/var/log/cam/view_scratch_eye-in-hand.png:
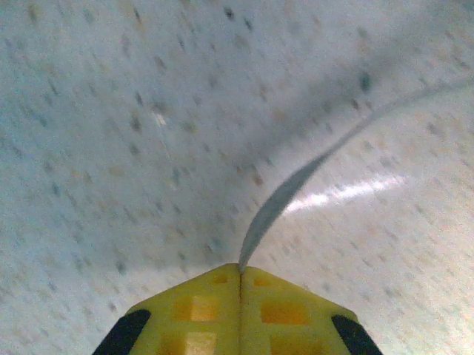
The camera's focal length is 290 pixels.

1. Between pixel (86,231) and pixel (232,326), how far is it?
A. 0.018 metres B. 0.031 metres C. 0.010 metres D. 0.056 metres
D
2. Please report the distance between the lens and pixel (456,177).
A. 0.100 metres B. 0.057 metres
A
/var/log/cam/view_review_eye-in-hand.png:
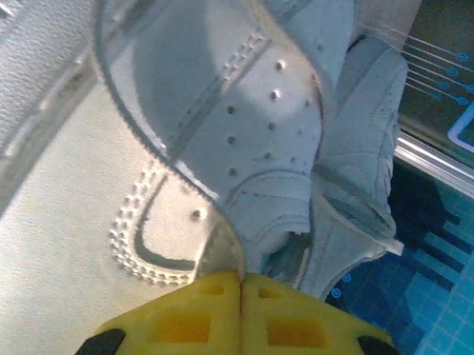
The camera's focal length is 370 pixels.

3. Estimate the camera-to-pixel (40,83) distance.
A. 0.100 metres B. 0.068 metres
B
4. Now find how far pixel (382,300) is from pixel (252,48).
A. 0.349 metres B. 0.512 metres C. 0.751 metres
C
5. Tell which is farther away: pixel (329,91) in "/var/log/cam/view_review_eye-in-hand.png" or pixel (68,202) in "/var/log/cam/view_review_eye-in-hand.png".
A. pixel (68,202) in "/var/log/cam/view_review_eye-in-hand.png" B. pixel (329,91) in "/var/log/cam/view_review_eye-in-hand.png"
B
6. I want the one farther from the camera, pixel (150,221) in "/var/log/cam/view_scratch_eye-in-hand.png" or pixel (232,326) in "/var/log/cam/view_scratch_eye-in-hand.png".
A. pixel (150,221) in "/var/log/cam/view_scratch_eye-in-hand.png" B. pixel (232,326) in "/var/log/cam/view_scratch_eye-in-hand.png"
A
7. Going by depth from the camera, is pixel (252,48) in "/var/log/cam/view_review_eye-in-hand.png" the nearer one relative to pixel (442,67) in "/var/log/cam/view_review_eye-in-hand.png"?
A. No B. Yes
B
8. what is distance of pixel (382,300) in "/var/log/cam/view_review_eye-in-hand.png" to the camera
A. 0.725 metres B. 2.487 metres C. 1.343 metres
A
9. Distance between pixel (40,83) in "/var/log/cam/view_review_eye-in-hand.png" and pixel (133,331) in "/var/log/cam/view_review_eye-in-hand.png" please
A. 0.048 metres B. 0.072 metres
A
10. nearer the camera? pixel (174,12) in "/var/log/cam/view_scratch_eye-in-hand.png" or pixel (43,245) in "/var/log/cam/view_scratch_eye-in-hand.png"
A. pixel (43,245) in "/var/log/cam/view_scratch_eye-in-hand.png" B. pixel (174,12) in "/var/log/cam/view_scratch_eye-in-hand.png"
B
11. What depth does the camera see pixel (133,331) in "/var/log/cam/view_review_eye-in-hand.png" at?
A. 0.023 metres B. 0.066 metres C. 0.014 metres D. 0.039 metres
B
